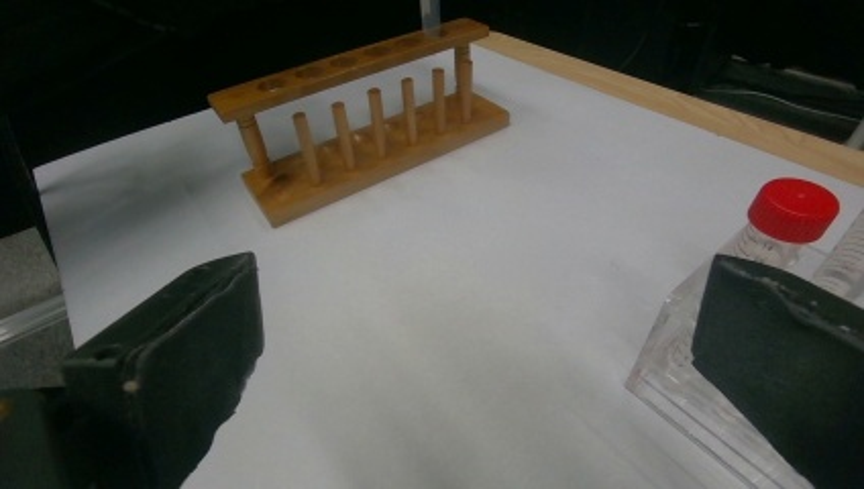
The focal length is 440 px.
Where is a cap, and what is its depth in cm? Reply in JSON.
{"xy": [793, 210], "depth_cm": 13.4}
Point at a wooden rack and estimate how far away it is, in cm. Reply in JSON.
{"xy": [304, 180], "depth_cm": 35.6}
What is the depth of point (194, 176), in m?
0.396
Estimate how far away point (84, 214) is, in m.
0.362
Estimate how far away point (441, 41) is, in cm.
37.1
